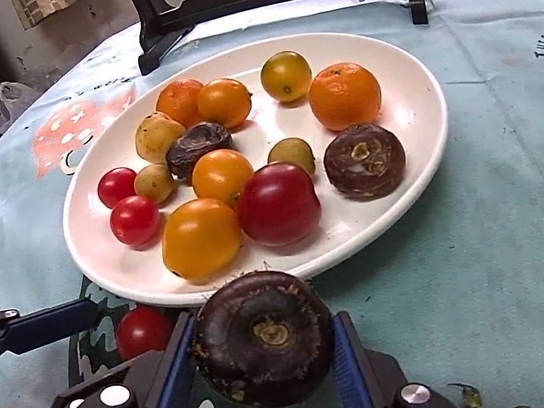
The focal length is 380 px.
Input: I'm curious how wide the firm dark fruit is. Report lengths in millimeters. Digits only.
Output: 41
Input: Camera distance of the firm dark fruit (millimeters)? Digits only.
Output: 105
